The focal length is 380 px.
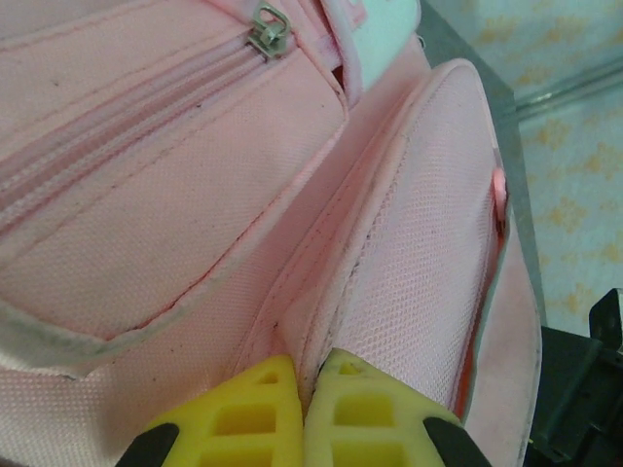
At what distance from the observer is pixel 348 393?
0.072m

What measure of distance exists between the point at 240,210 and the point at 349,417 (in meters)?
0.053

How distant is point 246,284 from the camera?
104 millimetres

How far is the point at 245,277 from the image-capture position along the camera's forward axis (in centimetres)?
10.3

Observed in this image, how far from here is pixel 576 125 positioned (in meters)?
0.621

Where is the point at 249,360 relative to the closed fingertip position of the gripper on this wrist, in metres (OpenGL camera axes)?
(-0.016, 0.002, -0.005)

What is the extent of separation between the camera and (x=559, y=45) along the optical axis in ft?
1.775

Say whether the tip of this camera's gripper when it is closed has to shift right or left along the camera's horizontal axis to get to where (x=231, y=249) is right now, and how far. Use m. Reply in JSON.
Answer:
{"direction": "left", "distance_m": 0.019}

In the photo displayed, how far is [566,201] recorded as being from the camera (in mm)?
618

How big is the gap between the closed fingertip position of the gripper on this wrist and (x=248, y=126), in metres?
0.066

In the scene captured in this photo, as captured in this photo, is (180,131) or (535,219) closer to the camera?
(180,131)

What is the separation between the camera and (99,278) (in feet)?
0.235

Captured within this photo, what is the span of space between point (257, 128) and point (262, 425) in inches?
2.81

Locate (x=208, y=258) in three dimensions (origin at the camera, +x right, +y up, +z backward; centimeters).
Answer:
(-2.3, -0.6, -8.9)

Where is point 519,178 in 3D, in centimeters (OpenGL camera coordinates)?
(32.5, 8.5, -58.1)

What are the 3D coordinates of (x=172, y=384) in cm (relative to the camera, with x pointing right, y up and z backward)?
(-3.0, -3.4, -8.6)

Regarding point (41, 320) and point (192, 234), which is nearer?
point (41, 320)

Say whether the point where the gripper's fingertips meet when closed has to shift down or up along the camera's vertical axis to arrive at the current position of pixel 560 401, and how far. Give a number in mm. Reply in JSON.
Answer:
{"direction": "down", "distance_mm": 46}

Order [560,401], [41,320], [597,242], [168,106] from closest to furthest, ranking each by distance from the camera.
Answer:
[41,320] < [168,106] < [560,401] < [597,242]

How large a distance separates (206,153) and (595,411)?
212 millimetres

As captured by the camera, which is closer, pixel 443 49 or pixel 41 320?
pixel 41 320

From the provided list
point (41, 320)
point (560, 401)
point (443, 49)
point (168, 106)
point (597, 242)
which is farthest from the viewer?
point (597, 242)

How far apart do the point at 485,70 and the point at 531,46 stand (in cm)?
6.6

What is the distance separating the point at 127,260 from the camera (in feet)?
0.247

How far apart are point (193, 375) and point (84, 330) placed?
0.097 feet

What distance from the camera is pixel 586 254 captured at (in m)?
0.585

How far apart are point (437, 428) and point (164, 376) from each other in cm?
5.8
